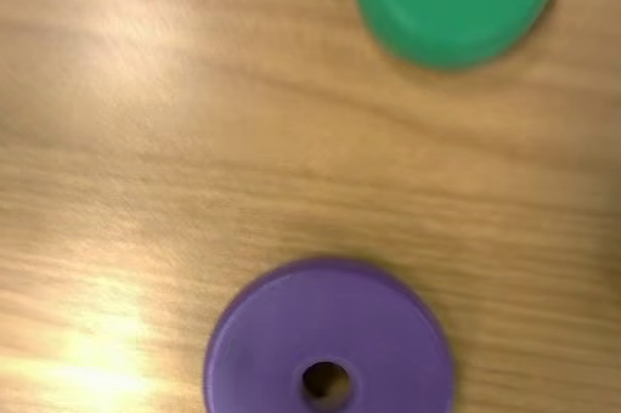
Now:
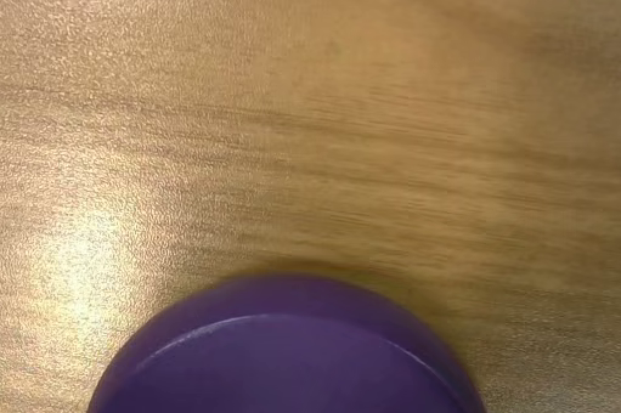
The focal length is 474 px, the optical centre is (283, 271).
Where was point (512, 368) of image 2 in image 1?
[448, 323]
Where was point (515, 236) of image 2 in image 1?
[443, 239]
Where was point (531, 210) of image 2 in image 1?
[451, 225]
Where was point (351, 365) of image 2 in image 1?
[345, 293]
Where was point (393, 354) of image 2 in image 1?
[367, 287]
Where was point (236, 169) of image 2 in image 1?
[283, 200]
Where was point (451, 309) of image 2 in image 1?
[408, 283]
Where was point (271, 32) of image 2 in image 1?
[305, 129]
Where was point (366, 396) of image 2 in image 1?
[353, 311]
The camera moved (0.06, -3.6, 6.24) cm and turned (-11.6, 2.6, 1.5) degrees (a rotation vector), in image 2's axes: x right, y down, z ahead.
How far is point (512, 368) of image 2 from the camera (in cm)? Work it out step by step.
Same point in image 1: (448, 323)
Lens distortion: small
With the camera's turn undone = (448, 323) rotated by (11.6, -2.6, -1.5) degrees = (424, 223)
Parallax in y = 223 - 368 = -145 px
Pixels from centre = 223 - 271 = -48 px
Depth = (focal length * move down - pixels from centre * move ahead) / parallax = (474 * (-3.6) - (-48) * 6.24) / (-145) = (-1706.4 - (-299.52)) / (-145) = -1406.88 / (-145) = 9.7 cm
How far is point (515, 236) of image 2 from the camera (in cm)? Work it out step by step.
Same point in image 1: (443, 239)
Lens distortion: small
With the camera's turn undone = (443, 239) rotated by (11.6, -2.6, -1.5) degrees = (422, 137)
Parallax in y = 137 - 236 = -99 px
Pixels from centre = 137 - 271 = -134 px
Depth = (focal length * move down - pixels from centre * move ahead) / parallax = (474 * (-3.6) - (-134) * 6.24) / (-99) = (-1706.4 - (-836.16)) / (-99) = -870.24 / (-99) = 8.8 cm
